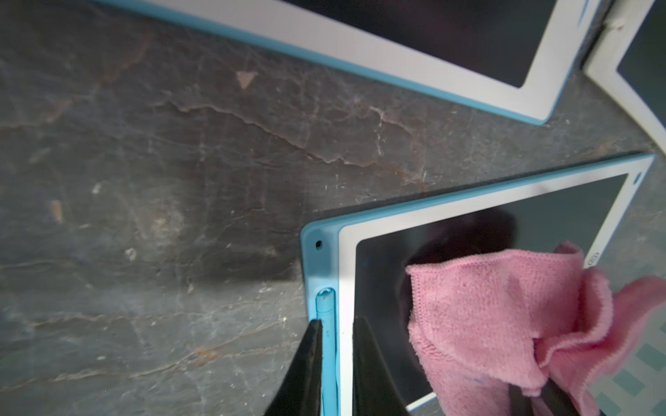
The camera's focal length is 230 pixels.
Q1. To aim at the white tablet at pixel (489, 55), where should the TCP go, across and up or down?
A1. Right: 6.5 cm / up: 9.6 cm.

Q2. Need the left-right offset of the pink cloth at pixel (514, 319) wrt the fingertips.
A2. Right: 10.3 cm.

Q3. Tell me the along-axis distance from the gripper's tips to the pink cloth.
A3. About 2.8 cm.

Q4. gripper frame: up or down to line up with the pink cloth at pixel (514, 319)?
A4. Down.

